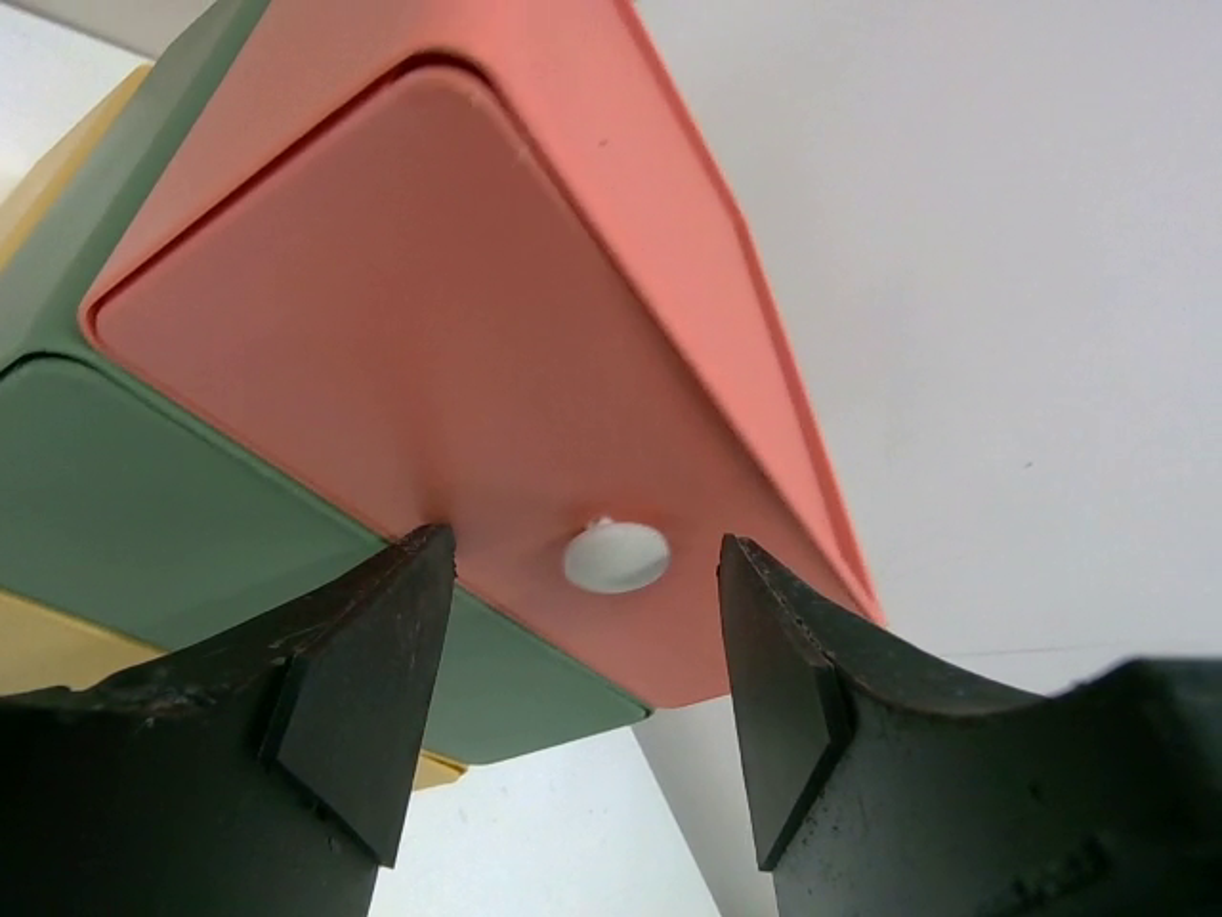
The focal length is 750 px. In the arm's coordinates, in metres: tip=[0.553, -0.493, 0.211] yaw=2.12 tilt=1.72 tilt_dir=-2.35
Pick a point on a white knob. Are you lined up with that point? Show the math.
White knob: pixel (615, 556)
Where the gripper would land if lowered vertically: (580, 549)
Error right in the picture ~ 0.007 m
Error up in the picture ~ 0.002 m
Picture right, in the arm's axes = (cos(yaw), sin(yaw)) = (cos(2.12), sin(2.12)) = (-0.522, 0.853)
Picture up, in the arm's axes = (-sin(yaw), cos(yaw)) = (-0.853, -0.522)
Move = error right * picture right + error up * picture up = 0.007 * (-0.522, 0.853) + 0.002 * (-0.853, -0.522) = (-0.005, 0.005) m
Goal = tip + move = (0.553, -0.493) + (-0.005, 0.005) = (0.548, -0.488) m
Distance to move = sqrt((-0.005)**2 + 0.005**2) = 0.007 m
Lined up (within 0.02 m)? 0.007 < 0.02, so yes
